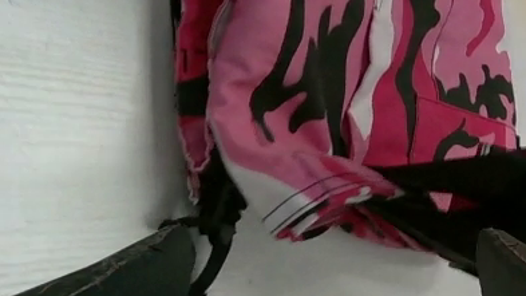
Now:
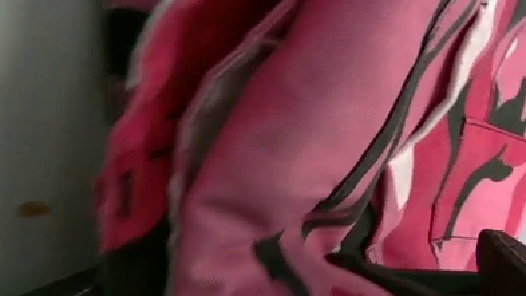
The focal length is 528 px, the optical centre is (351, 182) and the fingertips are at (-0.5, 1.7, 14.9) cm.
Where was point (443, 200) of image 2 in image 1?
[415, 150]
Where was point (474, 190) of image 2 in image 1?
[448, 152]
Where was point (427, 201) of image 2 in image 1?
[400, 149]
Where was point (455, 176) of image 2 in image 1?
[421, 134]
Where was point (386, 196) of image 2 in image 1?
[351, 131]
